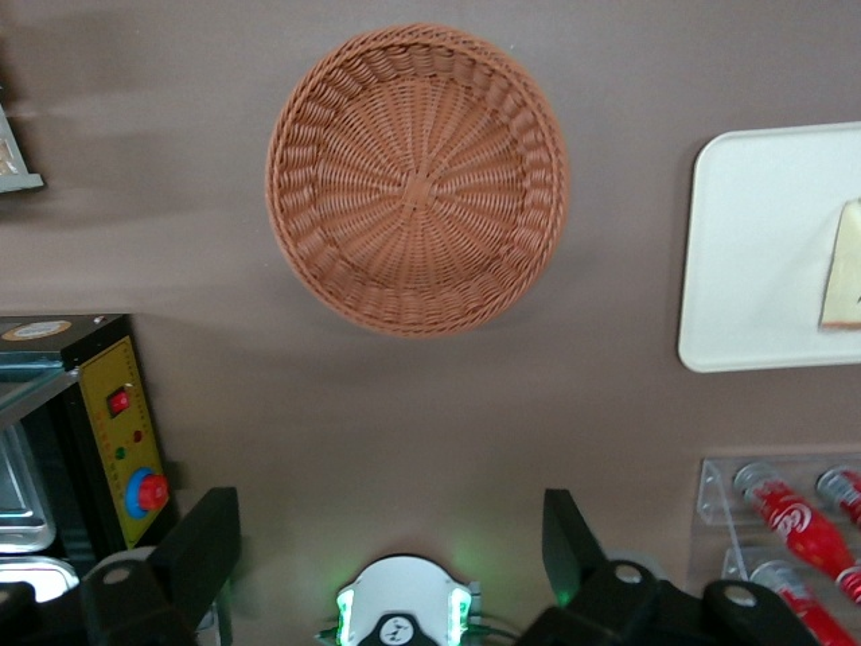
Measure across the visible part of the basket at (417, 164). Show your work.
True span ≈ 28.6 cm
Edges: (267, 181), (567, 181)
Span in the image = 567 - 267 = 300 px
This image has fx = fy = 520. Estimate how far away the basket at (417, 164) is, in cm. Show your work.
Depth = focal length × true span / span in the image = 520 × 28.6 / 300 = 49.6 cm
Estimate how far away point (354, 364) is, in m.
0.624
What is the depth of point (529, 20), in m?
0.499
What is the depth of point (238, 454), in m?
0.669
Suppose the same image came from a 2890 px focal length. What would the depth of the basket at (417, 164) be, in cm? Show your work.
Depth = focal length × true span / span in the image = 2890 × 28.6 / 300 = 275.5 cm
